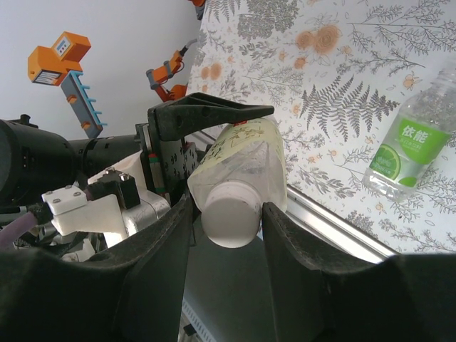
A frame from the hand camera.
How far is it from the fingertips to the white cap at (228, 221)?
12 millimetres.

